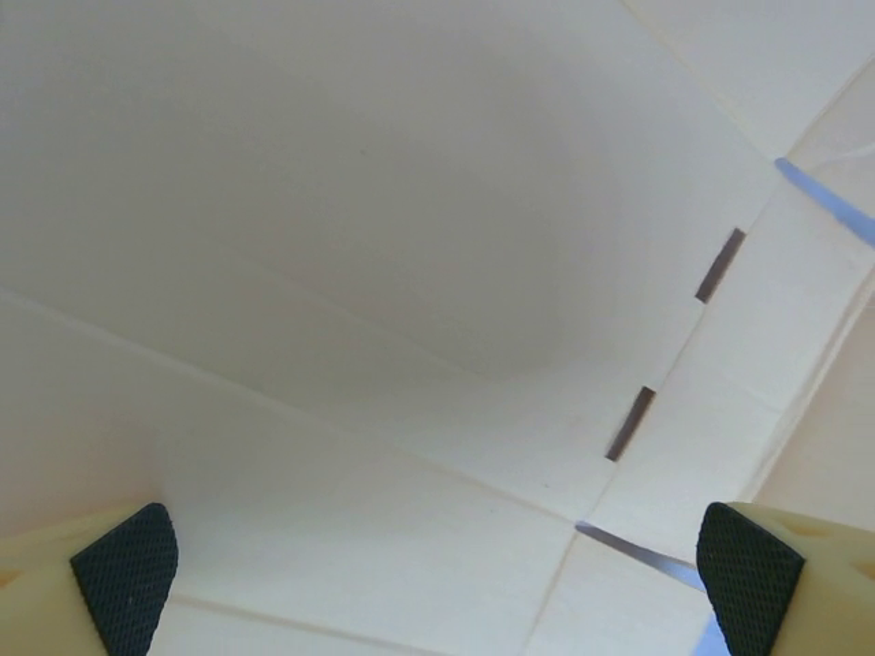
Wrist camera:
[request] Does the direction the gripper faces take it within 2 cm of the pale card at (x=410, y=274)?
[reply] nope
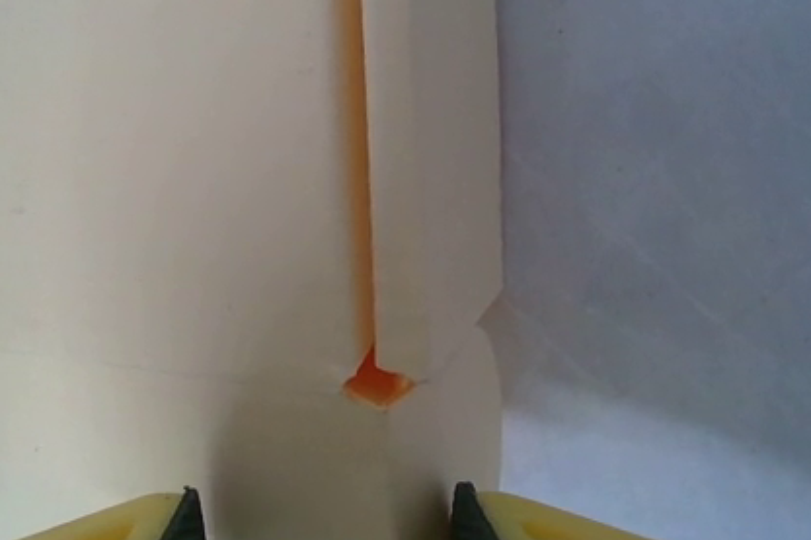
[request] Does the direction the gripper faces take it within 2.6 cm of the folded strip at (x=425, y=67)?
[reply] nope
